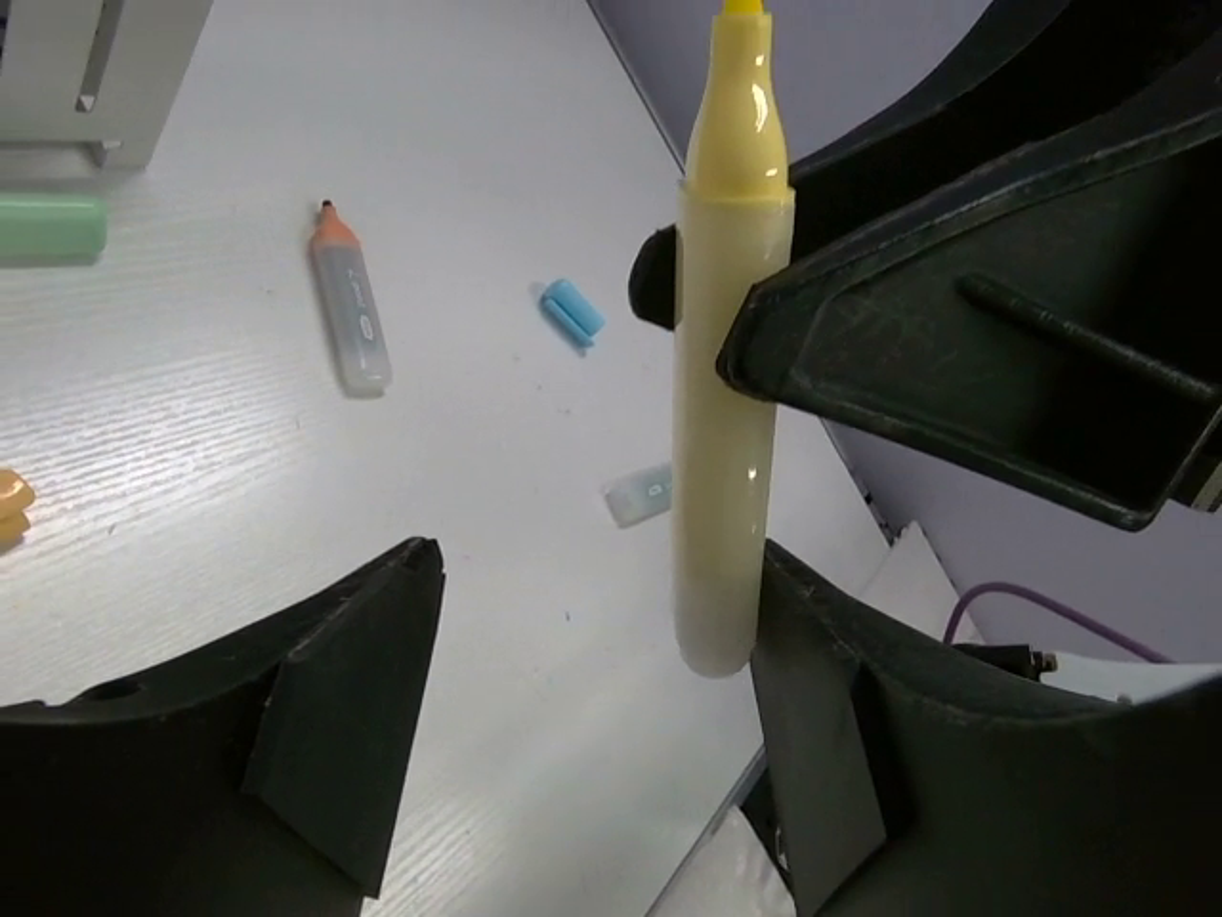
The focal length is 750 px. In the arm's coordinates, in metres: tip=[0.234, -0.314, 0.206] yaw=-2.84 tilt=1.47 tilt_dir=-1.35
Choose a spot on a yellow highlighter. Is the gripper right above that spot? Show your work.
Yellow highlighter: pixel (728, 497)
Where the gripper would land: (587, 550)
Error right in the picture ≈ -0.008 m, ignoring height (the point only appears right of the landing spot because of the viewpoint)
Error up in the picture ≈ -0.010 m, ignoring height (the point only appears above the landing spot because of the viewpoint)
Picture right, in the arm's axes = (cos(yaw), sin(yaw)) = (cos(-2.84), sin(-2.84)) = (-0.955, -0.297)
Picture up, in the arm's axes = (-sin(yaw), cos(yaw)) = (0.297, -0.955)
Move = error right × picture right + error up × picture up = -0.008 × (-0.955, -0.297) + (-0.010) × (0.297, -0.955) = (0.005, 0.012) m
New position = tip + move = (0.234, -0.314) + (0.005, 0.012) = (0.239, -0.302) m
Length of the move = √(0.005² + 0.012²) = 0.013 m
Lined up (within 0.02 m)? 0.013 < 0.02, so yes
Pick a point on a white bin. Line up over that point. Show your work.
White bin: pixel (86, 77)
Where the gripper would land: (587, 550)
Error right in the picture ≈ -0.129 m
Error up in the picture ≈ 0.196 m
Picture right, in the arm's axes = (cos(yaw), sin(yaw)) = (cos(-2.84), sin(-2.84)) = (-0.955, -0.297)
Picture up, in the arm's axes = (-sin(yaw), cos(yaw)) = (0.297, -0.955)
Move = error right × picture right + error up × picture up = -0.129 × (-0.955, -0.297) + 0.196 × (0.297, -0.955) = (0.181, -0.149) m
New position = tip + move = (0.234, -0.314) + (0.181, -0.149) = (0.415, -0.463) m
Length of the move = √(0.181² + (-0.149)²) = 0.234 m
Already lined up (within 0.02 m)? 0.234 ≥ 0.02, so no
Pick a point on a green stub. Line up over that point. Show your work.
Green stub: pixel (48, 230)
Where the gripper would land: (587, 550)
Error right in the picture ≈ -0.121 m
Error up in the picture ≈ 0.156 m
Picture right, in the arm's axes = (cos(yaw), sin(yaw)) = (cos(-2.84), sin(-2.84)) = (-0.955, -0.297)
Picture up, in the arm's axes = (-sin(yaw), cos(yaw)) = (0.297, -0.955)
Move = error right × picture right + error up × picture up = -0.121 × (-0.955, -0.297) + 0.156 × (0.297, -0.955) = (0.162, -0.113) m
New position = tip + move = (0.234, -0.314) + (0.162, -0.113) = (0.396, -0.427) m
Length of the move = √(0.162² + (-0.113)²) = 0.198 m
Already lined up (within 0.02 m)? 0.198 ≥ 0.02, so no
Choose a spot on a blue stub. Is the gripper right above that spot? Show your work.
Blue stub: pixel (569, 314)
Where the gripper would land: (587, 550)
Error right in the picture ≈ 0.122 m, ignoring height (the point only appears left of the landing spot because of the viewpoint)
Error up in the picture ≈ 0.265 m
Picture right, in the arm's axes = (cos(yaw), sin(yaw)) = (cos(-2.84), sin(-2.84)) = (-0.955, -0.297)
Picture up, in the arm's axes = (-sin(yaw), cos(yaw)) = (0.297, -0.955)
Move = error right × picture right + error up × picture up = 0.122 × (-0.955, -0.297) + 0.265 × (0.297, -0.955) = (-0.038, -0.289) m
New position = tip + move = (0.234, -0.314) + (-0.038, -0.289) = (0.196, -0.603) m
Length of the move = √((-0.038)² + (-0.289)²) = 0.291 m
Lined up (within 0.02 m)? 0.291 ≥ 0.02, so no
